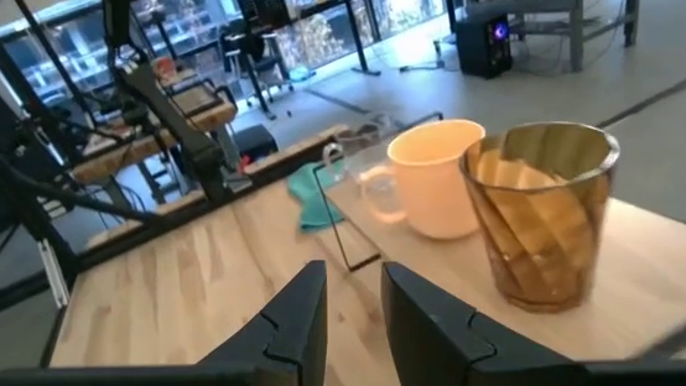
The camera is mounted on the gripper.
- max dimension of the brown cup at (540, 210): 12.7 cm
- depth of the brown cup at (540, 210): 23.8 cm
